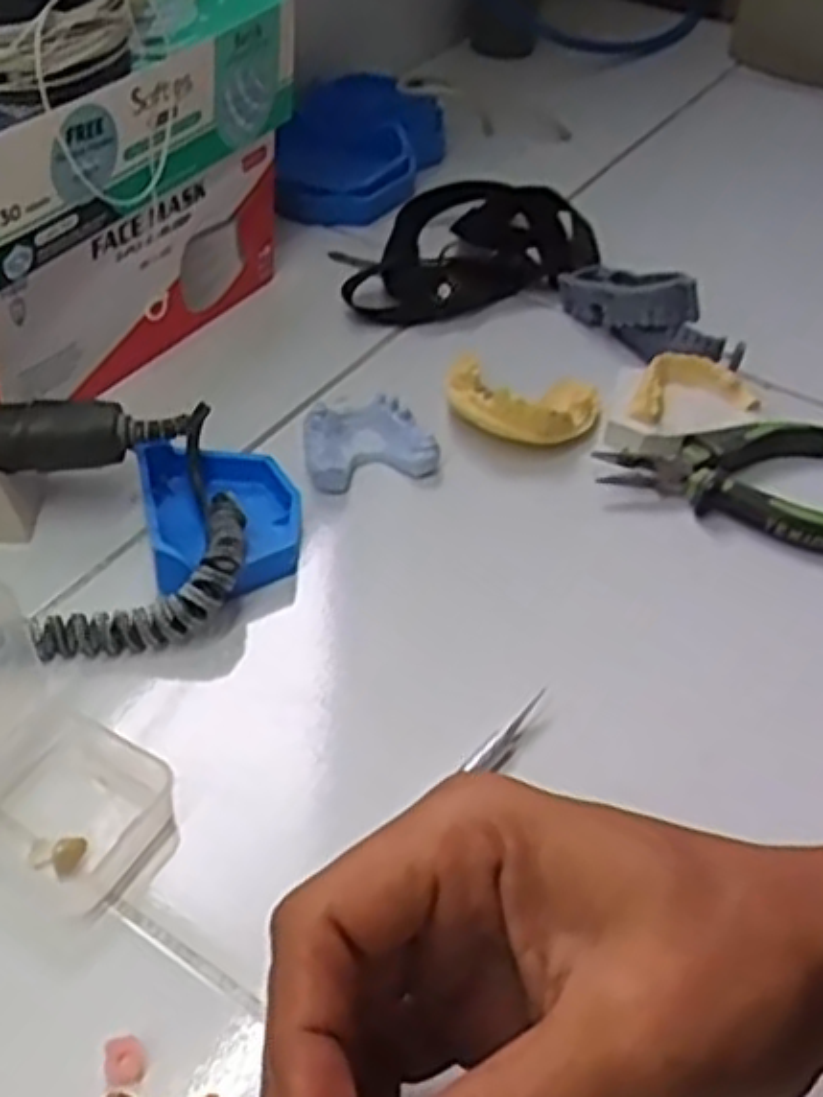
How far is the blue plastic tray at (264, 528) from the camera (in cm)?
46.9
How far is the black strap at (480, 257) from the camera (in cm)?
64.4
